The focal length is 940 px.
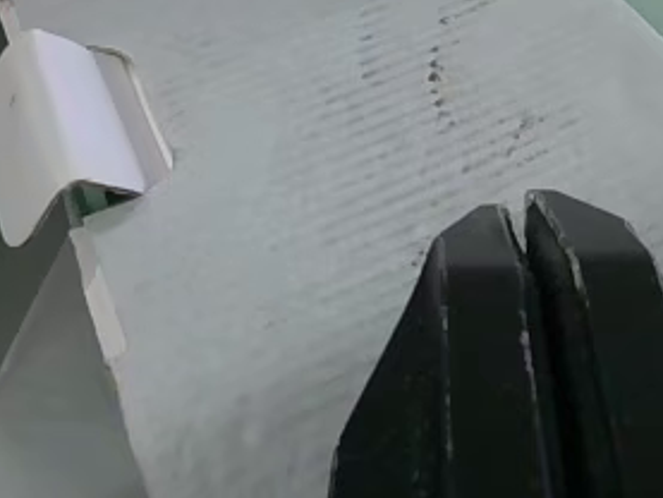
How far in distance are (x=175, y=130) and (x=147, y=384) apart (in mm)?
38

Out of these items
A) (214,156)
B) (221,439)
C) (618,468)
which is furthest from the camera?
(214,156)

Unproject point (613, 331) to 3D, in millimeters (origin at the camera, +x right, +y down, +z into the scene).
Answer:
(22, 6, 71)

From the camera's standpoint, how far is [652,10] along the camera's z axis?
0.145 meters

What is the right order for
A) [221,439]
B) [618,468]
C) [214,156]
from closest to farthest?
1. [618,468]
2. [221,439]
3. [214,156]

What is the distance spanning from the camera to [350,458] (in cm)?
7.0

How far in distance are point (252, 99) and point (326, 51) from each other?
1.3cm

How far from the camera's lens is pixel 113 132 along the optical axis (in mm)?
126

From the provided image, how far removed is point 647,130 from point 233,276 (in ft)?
0.182

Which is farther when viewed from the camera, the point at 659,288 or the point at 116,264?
the point at 116,264

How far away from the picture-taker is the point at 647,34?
12.7 centimetres

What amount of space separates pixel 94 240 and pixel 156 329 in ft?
0.055

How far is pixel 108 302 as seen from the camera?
114 millimetres

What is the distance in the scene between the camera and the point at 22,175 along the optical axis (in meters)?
0.121

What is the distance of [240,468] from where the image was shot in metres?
0.097

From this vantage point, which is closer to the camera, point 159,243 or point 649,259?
point 649,259

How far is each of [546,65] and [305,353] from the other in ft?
0.176

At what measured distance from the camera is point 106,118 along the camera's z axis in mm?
128

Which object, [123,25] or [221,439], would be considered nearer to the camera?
[221,439]

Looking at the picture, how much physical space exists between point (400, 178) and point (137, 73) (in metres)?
0.043

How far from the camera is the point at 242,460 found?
0.098 metres

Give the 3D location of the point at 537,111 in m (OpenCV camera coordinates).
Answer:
(0.027, -0.018, 0.122)

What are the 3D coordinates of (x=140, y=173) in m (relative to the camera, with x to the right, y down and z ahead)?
(-0.024, -0.010, 0.124)
